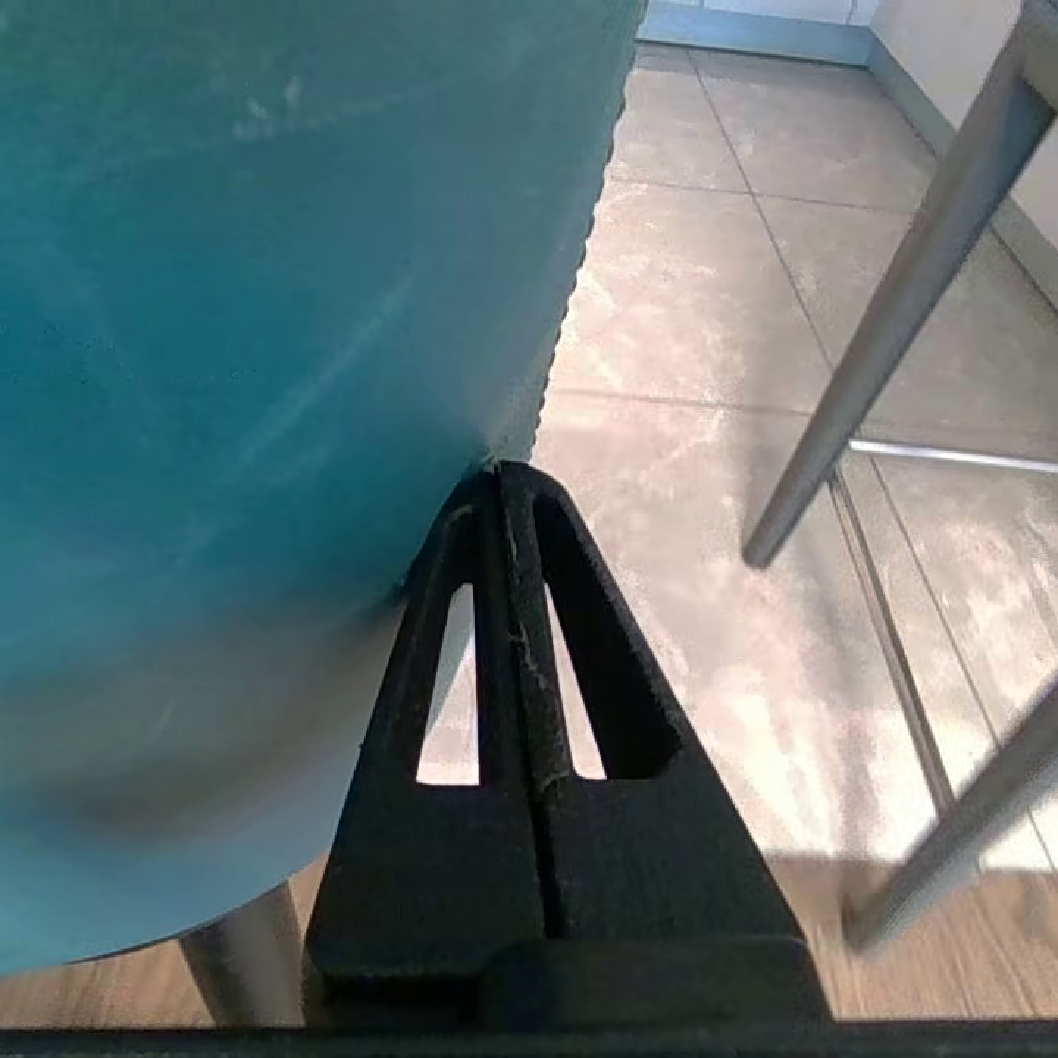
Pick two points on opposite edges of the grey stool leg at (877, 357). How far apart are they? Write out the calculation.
Actual size ~ 52.6 cm
Edge pixels: (762, 566), (1027, 85)
Size in the image = sqrt((1027 - 762)**2 + (566 - 85)**2) = 549 px
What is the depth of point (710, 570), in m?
1.06
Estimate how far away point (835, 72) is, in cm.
213.9
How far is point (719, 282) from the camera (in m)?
1.49
